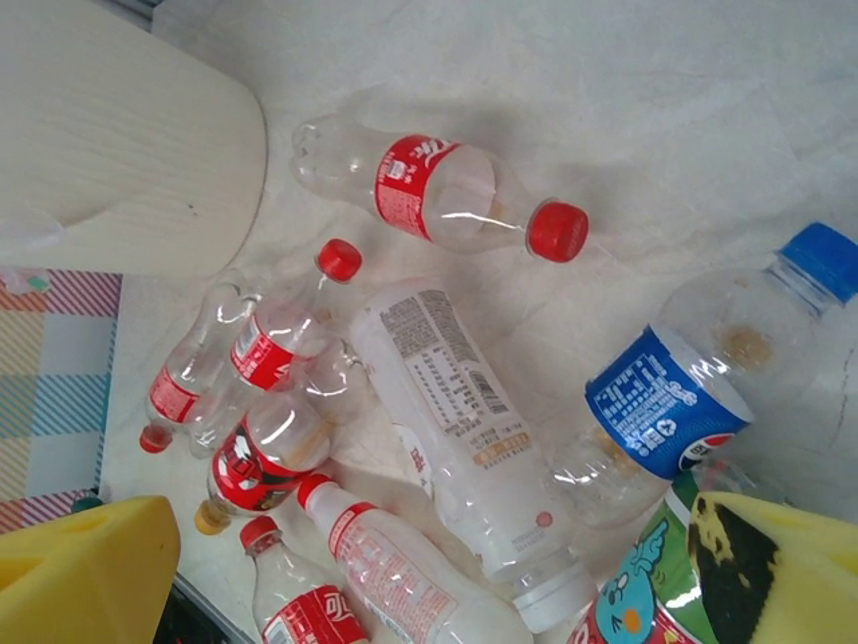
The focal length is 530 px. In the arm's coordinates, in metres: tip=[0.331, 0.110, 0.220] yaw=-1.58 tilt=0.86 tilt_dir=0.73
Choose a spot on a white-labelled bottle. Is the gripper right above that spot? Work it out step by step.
White-labelled bottle: pixel (400, 576)
Spot straight below the gripper: (665, 448)
Gap right in the picture ~ -0.153 m
Gap up in the picture ~ -0.081 m
Picture right, in the arm's axes = (cos(yaw), sin(yaw)) = (cos(-1.58), sin(-1.58)) = (-0.009, -1.000)
Picture up, in the arm's axes = (-sin(yaw), cos(yaw)) = (1.000, -0.009)
Move = gap right * picture right + gap up * picture up = -0.153 * (-0.009, -1.000) + (-0.081) * (1.000, -0.009) = (-0.080, 0.154) m
Goal = tip + move = (0.331, 0.110) + (-0.080, 0.154) = (0.251, 0.264) m
Distance to move = sqrt((-0.080)**2 + 0.154**2) = 0.174 m
Lined up (within 0.02 m)? 0.174 >= 0.02, so no
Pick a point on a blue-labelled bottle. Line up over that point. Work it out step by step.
Blue-labelled bottle: pixel (725, 349)
Spot straight below the gripper: (665, 448)
Gap right in the picture ~ 0.024 m
Gap up in the picture ~ 0.039 m
Picture right, in the arm's axes = (cos(yaw), sin(yaw)) = (cos(-1.58), sin(-1.58)) = (-0.009, -1.000)
Picture up, in the arm's axes = (-sin(yaw), cos(yaw)) = (1.000, -0.009)
Move = gap right * picture right + gap up * picture up = 0.024 * (-0.009, -1.000) + 0.039 * (1.000, -0.009) = (0.039, -0.024) m
Goal = tip + move = (0.331, 0.110) + (0.039, -0.024) = (0.370, 0.086) m
Distance to move = sqrt(0.039**2 + (-0.024)**2) = 0.046 m
Lined up before the move (within 0.02 m)? 0.046 >= 0.02, so no
